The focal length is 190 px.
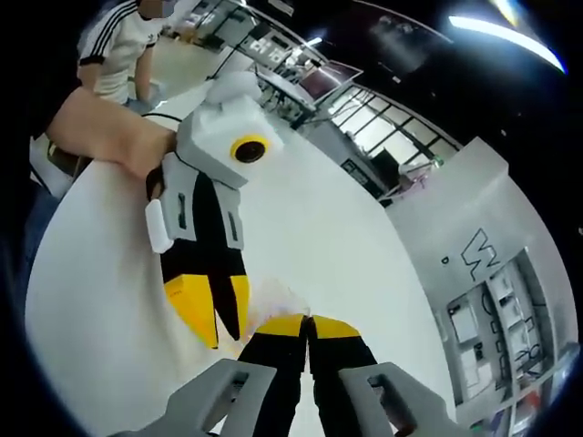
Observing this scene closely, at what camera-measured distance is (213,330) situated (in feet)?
0.30

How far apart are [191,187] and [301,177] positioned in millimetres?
389

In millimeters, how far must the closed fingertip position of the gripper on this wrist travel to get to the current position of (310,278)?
153

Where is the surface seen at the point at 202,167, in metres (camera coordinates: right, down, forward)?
(-0.065, -0.039, 0.109)

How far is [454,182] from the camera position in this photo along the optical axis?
2099mm

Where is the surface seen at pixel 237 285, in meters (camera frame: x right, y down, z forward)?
(-0.045, 0.040, 0.123)

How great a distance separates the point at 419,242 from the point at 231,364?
111.70 inches

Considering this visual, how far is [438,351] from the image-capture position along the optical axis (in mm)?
553

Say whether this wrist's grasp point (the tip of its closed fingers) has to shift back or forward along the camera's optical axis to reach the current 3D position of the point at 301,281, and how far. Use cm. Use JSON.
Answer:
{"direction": "forward", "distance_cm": 13.5}

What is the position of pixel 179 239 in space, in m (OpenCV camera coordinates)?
(-0.063, 0.007, 0.085)

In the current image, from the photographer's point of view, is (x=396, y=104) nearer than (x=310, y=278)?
No

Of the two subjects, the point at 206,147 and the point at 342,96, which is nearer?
the point at 206,147

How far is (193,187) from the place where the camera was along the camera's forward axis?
0.10 meters

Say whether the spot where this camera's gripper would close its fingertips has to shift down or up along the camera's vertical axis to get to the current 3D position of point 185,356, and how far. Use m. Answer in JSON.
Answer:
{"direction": "down", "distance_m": 0.049}

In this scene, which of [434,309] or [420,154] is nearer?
[434,309]

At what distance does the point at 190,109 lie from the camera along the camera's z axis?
29.5cm

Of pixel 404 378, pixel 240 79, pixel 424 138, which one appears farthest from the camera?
pixel 424 138

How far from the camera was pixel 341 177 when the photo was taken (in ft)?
2.57

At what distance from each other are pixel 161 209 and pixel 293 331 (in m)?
0.09

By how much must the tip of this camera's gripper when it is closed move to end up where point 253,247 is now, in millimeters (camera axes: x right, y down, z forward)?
(-73, -30, 109)

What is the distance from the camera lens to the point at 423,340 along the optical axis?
18.75 inches

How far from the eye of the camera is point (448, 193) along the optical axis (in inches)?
84.55

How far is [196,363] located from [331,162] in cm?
85.0

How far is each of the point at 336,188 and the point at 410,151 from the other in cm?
366.7

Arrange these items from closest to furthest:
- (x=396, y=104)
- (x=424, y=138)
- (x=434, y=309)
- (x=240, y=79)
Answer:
(x=240, y=79), (x=434, y=309), (x=424, y=138), (x=396, y=104)

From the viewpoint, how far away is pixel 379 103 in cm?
399.3

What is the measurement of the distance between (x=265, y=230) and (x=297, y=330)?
194 mm
